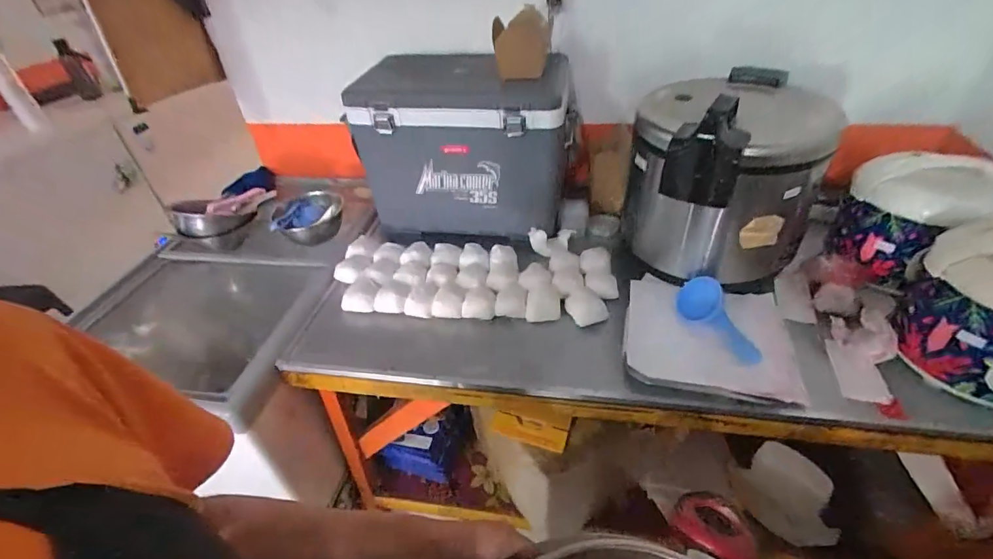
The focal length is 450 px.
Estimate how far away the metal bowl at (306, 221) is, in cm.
122.0
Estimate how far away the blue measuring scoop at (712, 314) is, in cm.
86.3
